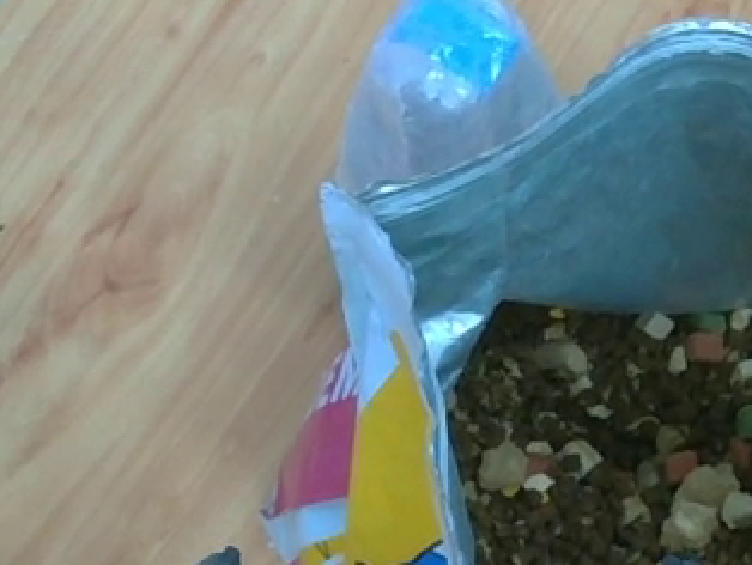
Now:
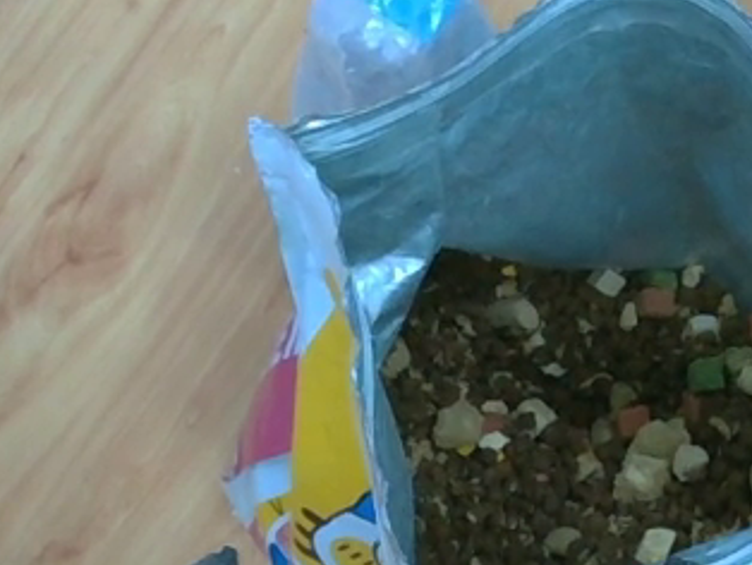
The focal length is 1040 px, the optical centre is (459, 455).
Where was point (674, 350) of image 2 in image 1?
[722, 395]
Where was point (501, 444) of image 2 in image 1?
[546, 485]
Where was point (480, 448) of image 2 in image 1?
[525, 490]
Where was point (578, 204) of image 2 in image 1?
[634, 254]
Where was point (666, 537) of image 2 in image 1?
out of view
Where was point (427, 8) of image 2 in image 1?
[487, 58]
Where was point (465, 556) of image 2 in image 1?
out of view
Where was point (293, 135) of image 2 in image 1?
[364, 200]
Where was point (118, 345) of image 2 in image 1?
[155, 375]
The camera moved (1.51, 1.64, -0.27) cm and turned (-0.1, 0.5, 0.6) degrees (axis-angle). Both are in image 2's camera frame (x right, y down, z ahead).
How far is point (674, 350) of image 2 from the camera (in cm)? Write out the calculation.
Same point in image 1: (722, 395)
Lens distortion: small
Without the rotation = (722, 395) rotated by (0.1, -0.5, -0.6) degrees = (712, 391)
Disparity in y = 391 - 350 = 41 px
Pixels from centre = 391 - 455 = -64 px
Depth = (focal length * move down - pixels from centre * move ahead) / disparity = (1040 * 1.64 - (-64) * (-0.27)) / 41 = (1705.6 - 17.28) / 41 = 1688.32 / 41 = 41.2 cm
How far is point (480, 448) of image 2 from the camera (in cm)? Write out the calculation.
Same point in image 1: (525, 490)
Lens distortion: small
Without the rotation = (525, 490) rotated by (0.1, -0.5, -0.6) degrees = (516, 488)
Disparity in y = 488 - 448 = 40 px
Pixels from centre = 488 - 455 = 33 px
Depth = (focal length * move down - pixels from centre * move ahead) / disparity = (1040 * 1.64 - 33 * (-0.27)) / 40 = (1705.6 - (-8.91)) / 40 = 1714.51 / 40 = 42.9 cm
